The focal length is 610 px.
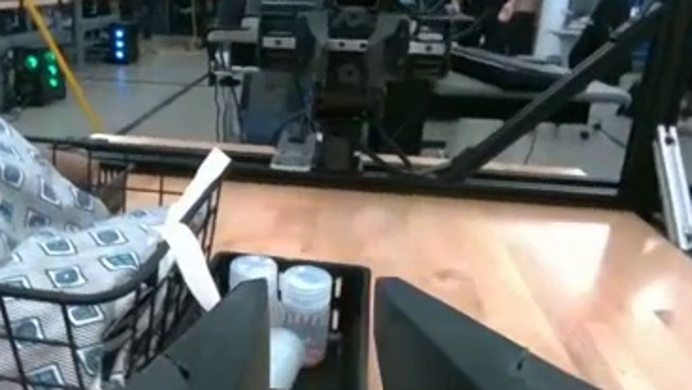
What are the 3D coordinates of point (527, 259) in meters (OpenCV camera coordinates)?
(0.171, 0.062, 0.615)

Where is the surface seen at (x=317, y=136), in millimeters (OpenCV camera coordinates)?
(-43, -83, 872)

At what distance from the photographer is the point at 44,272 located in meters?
0.321

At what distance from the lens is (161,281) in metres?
0.319

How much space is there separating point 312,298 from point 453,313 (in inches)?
12.10

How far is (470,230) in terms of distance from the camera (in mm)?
672

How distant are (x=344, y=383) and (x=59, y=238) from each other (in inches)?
7.69

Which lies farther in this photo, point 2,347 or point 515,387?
point 2,347

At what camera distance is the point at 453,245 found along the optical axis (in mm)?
635

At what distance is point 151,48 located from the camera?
529.5 cm

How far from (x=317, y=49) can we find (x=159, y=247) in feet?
1.005

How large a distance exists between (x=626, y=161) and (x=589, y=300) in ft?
0.945

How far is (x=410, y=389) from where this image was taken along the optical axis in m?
0.089

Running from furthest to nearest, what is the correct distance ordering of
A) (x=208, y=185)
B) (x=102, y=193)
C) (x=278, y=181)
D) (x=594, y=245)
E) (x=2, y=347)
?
1. (x=278, y=181)
2. (x=594, y=245)
3. (x=102, y=193)
4. (x=208, y=185)
5. (x=2, y=347)

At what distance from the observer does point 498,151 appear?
29.75 inches

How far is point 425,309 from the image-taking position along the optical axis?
91 millimetres

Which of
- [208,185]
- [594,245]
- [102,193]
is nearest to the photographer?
[208,185]

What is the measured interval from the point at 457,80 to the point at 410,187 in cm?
48.7

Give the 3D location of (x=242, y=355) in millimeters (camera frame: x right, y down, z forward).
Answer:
(-13, 20, 73)

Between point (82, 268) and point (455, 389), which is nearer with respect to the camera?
point (455, 389)

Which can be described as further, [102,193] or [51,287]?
[102,193]

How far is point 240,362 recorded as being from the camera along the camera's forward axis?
7.1 cm

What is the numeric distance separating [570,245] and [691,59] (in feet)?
0.863
